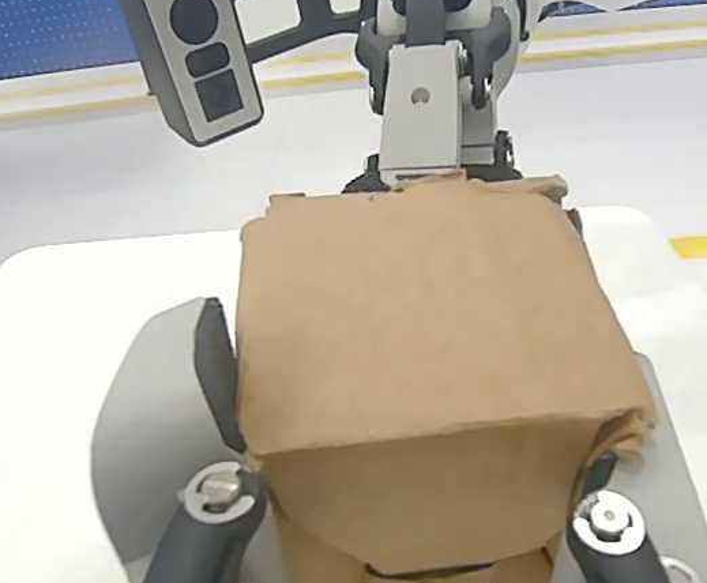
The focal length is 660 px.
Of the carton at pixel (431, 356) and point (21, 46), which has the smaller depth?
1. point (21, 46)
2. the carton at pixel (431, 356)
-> 2. the carton at pixel (431, 356)
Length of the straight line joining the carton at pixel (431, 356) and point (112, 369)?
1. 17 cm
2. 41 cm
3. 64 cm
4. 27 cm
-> 2. 41 cm
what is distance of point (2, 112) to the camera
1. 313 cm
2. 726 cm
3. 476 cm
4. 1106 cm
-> 1. 313 cm
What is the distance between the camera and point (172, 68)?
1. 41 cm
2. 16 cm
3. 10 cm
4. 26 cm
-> 4. 26 cm
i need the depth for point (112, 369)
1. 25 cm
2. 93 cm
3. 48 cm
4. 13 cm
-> 3. 48 cm
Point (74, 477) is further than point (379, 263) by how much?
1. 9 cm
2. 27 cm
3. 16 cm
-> 2. 27 cm
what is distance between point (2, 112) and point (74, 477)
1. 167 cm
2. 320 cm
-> 2. 320 cm
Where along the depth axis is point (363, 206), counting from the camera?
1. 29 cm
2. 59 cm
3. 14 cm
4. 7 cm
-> 3. 14 cm
